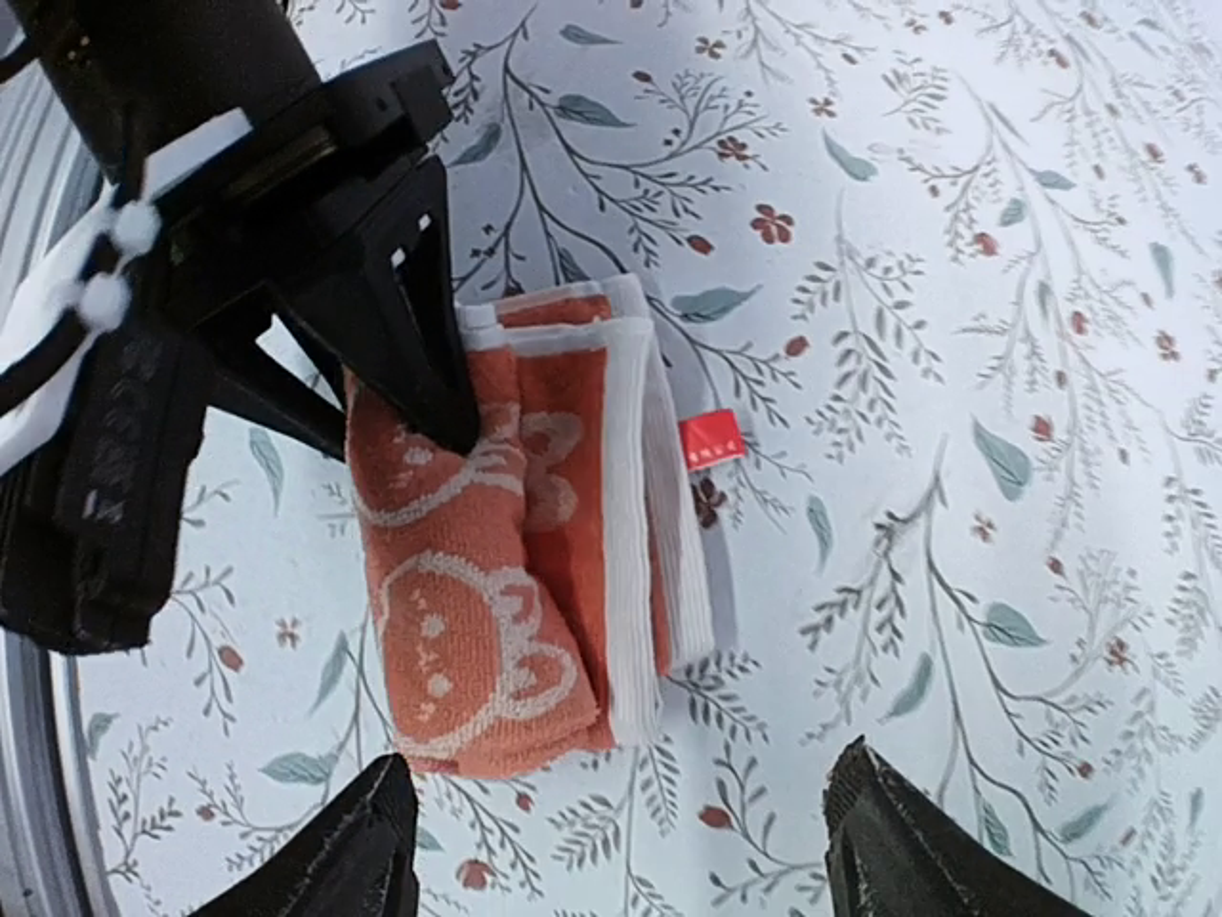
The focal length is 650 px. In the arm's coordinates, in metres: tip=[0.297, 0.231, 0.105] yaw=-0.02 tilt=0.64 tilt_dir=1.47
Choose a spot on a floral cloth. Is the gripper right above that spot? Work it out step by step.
Floral cloth: at (919, 228)
Where the gripper would land: (607, 705)
Gap right in the image ≈ 0.127 m
Gap up in the image ≈ 0.161 m
Image right, in the arm's axes = (cos(yaw), sin(yaw)) = (cos(-0.02), sin(-0.02)) = (1.000, -0.020)
Image up, in the arm's axes = (-sin(yaw), cos(yaw)) = (0.020, 1.000)
Move = gap right × image right + gap up × image up = 0.127 × (1.000, -0.020) + 0.161 × (0.020, 1.000) = (0.130, 0.158) m
Goal = tip + move = (0.297, 0.231) + (0.130, 0.158) = (0.427, 0.389) m
Distance to move = √(0.130² + 0.158²) = 0.205 m
Lined up (within 0.02 m)? 0.205 ≥ 0.02, so no
